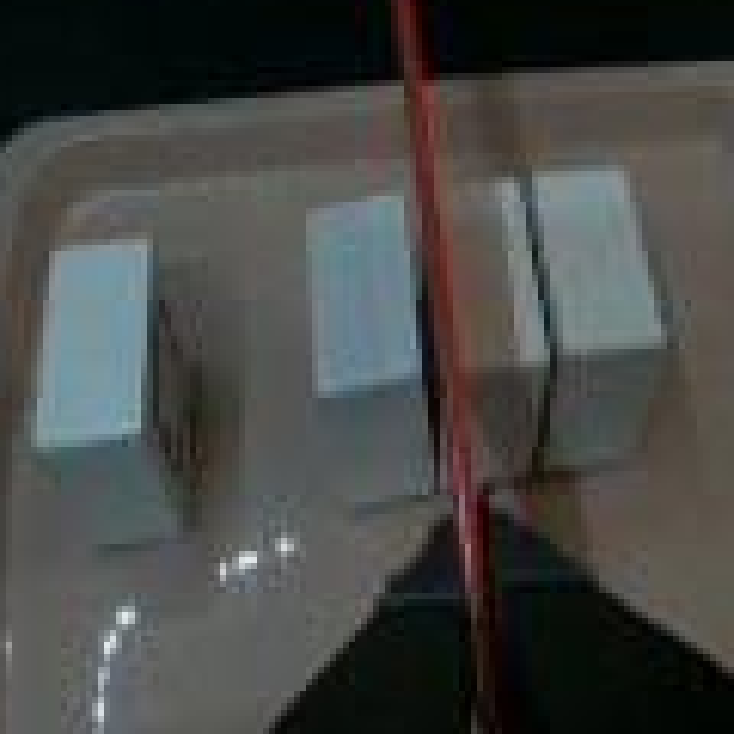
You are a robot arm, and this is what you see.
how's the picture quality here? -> it's dim and pretty blurry, with a few bright glare spots.
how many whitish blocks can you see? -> four blocks
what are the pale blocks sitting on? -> they're on a shiny pinkish-beige tray with a raised rim.
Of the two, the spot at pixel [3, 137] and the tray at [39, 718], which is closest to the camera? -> It's the tray at [39, 718].
